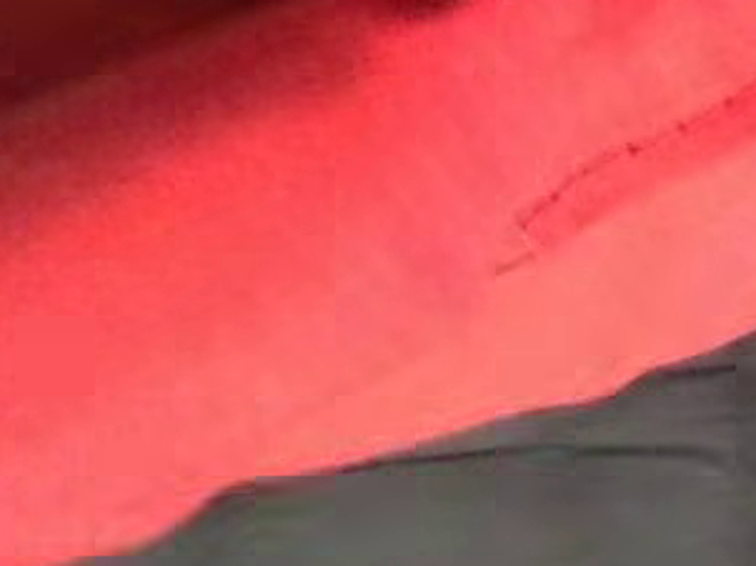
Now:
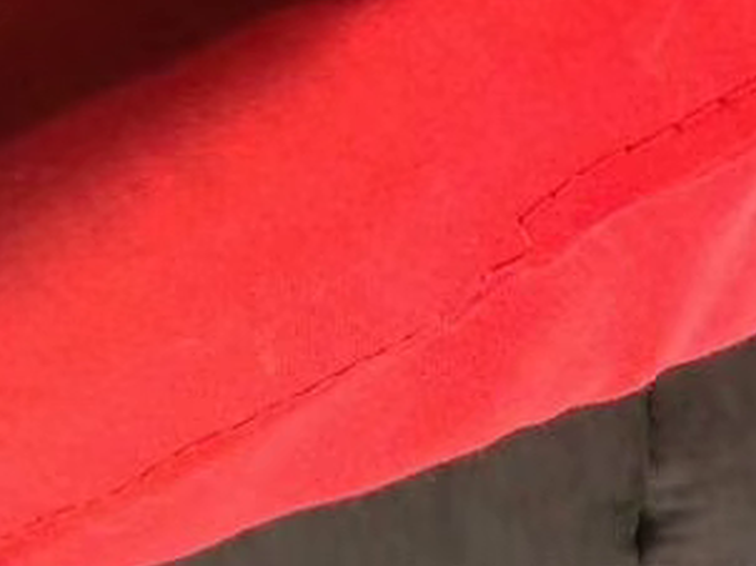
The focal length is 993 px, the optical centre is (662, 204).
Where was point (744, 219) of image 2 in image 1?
moved
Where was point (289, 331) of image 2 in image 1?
moved
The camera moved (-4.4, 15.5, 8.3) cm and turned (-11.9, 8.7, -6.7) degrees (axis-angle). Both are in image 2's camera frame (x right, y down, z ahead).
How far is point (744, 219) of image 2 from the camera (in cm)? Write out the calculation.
In image 1: it moved, so can't triangulate
Estimated depth ≈ 7.6 cm
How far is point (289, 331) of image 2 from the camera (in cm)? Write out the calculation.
In image 1: it moved, so can't triangulate
Estimated depth ≈ 6.1 cm
